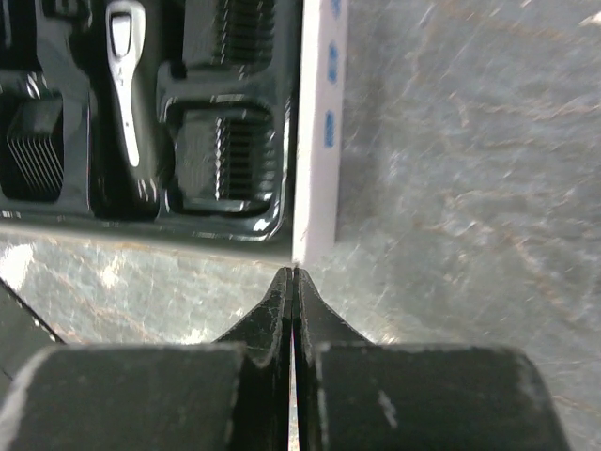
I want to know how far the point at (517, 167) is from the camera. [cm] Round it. 17
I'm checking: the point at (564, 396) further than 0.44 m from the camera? No.
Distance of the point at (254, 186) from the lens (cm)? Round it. 16
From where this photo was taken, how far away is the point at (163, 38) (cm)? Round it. 18
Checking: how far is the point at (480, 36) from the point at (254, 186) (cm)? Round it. 13
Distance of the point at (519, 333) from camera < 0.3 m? Yes.
